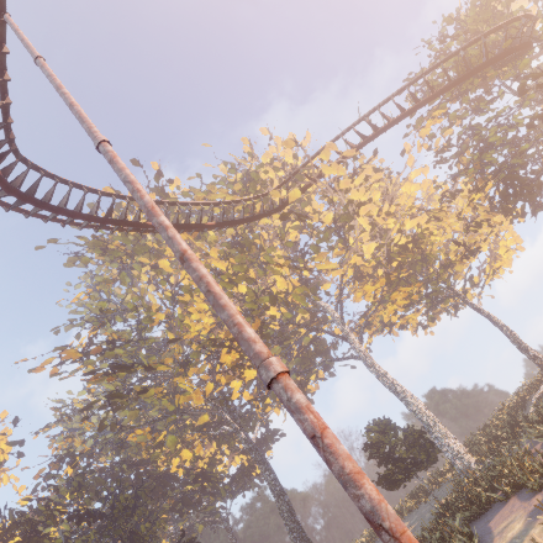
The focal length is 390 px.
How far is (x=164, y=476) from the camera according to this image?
40.7m

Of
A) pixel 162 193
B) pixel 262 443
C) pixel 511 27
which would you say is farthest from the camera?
pixel 262 443

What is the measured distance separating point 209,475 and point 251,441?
914 cm

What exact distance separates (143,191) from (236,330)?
2135 millimetres

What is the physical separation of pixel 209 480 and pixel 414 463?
2177 cm

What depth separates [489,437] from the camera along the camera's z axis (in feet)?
96.6

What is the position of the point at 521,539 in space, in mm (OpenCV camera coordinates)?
(7997, 8706, 13280)

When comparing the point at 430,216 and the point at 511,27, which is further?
the point at 430,216

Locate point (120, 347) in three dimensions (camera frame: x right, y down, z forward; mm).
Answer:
(-12128, 6076, 30257)

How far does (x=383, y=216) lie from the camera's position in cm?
3381

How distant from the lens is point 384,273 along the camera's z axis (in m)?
32.0

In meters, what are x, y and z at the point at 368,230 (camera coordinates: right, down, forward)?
(7.64, -3.27, 32.93)

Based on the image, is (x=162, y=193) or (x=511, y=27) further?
(x=162, y=193)

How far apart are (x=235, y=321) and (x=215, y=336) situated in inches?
1082

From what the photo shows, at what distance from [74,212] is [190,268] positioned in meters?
16.7

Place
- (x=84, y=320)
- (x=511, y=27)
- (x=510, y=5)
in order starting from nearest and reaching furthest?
(x=511, y=27), (x=510, y=5), (x=84, y=320)

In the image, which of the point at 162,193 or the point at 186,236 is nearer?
the point at 186,236

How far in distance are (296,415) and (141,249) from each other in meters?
38.2

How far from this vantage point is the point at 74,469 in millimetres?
30943

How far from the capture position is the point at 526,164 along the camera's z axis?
24.8 m

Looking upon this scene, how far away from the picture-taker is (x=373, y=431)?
2790 centimetres

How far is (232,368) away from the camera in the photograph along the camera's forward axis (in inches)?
1193

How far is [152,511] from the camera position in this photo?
31.4 metres
